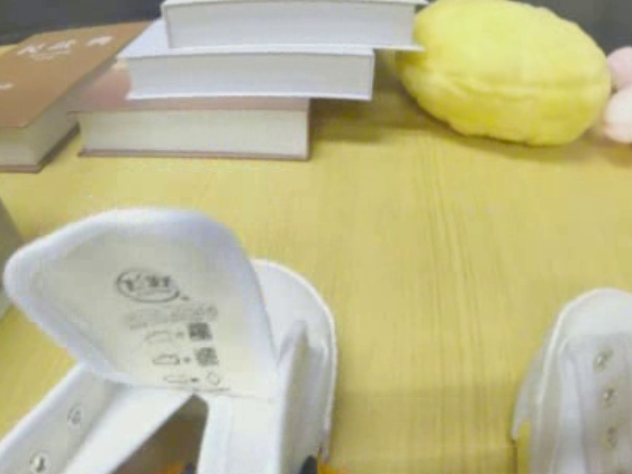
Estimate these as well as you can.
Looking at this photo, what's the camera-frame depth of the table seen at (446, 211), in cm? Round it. It's 30 cm away.
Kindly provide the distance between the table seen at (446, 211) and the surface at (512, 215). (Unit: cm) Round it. Around 4 cm, point to point.
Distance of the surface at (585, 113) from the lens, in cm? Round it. Roughly 33 cm.
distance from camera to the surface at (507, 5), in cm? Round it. The surface at (507, 5) sits about 33 cm away.
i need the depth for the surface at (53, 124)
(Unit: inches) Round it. Roughly 14 in from the viewpoint.
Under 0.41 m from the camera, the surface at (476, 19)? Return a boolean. True
